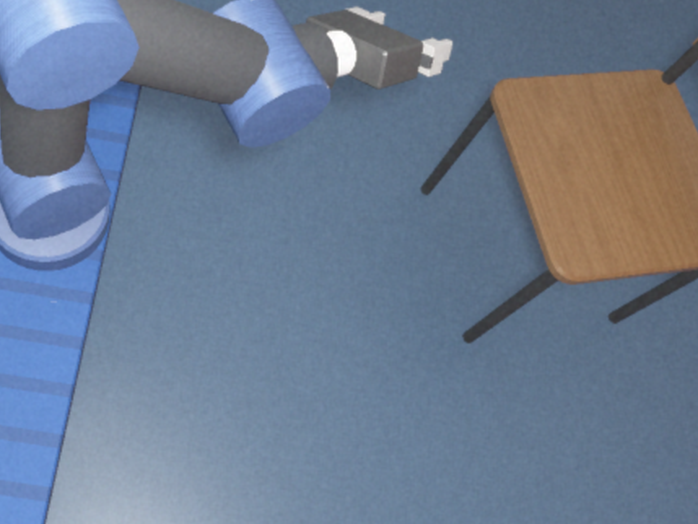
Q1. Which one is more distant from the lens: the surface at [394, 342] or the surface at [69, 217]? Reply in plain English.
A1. The surface at [394, 342], it's more distant.

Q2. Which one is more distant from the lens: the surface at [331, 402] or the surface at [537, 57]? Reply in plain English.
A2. The surface at [537, 57], it's more distant.

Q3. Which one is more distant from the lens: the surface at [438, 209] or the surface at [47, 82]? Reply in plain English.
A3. The surface at [438, 209], it's more distant.

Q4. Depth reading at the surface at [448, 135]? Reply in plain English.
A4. The camera is 219 cm from the surface at [448, 135].

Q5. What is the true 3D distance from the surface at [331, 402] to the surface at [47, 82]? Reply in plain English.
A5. They're about 137 cm apart.

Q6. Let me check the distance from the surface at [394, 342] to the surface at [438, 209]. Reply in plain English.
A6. Close to 37 cm.

